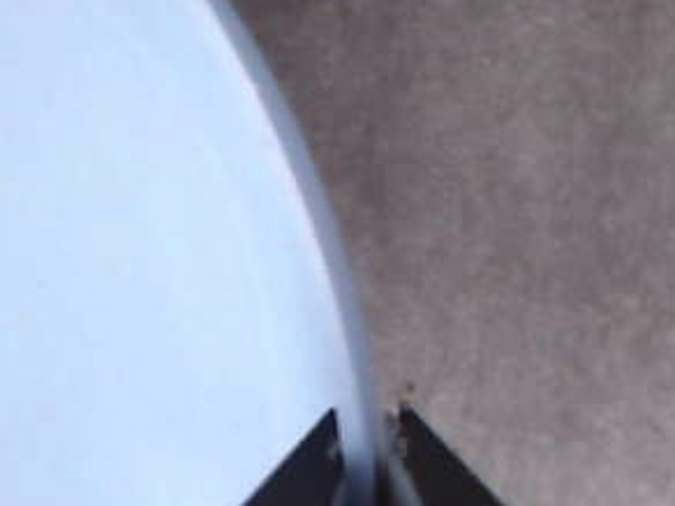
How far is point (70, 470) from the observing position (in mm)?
182

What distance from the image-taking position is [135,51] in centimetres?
14.8

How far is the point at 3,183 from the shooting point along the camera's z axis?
173 mm

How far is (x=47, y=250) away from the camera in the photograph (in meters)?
0.172

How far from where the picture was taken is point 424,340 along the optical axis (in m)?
0.284

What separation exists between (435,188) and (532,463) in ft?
0.257

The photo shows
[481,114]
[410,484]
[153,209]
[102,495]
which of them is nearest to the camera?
[410,484]

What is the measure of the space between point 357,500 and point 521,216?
0.172 metres

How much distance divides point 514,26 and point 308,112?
2.59 inches

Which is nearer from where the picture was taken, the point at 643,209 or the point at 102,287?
the point at 102,287

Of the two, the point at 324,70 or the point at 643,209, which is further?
the point at 324,70

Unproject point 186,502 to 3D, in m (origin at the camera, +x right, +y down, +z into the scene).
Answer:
(-0.024, 0.040, 0.168)

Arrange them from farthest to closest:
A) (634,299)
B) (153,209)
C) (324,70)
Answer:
1. (324,70)
2. (634,299)
3. (153,209)

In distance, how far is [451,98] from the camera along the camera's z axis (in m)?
0.289

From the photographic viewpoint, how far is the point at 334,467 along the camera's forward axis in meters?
0.112

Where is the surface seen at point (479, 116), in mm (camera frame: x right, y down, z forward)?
(39, -38, 284)

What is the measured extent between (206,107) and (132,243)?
0.029 meters

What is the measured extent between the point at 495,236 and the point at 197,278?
139mm

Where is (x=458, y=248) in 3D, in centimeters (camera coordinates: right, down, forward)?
(3.3, -0.1, 28.3)

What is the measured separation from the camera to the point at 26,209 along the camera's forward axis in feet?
0.565

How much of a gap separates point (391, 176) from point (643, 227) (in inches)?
2.83

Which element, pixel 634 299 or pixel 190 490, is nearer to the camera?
pixel 190 490

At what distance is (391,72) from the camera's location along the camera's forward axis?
0.977 feet
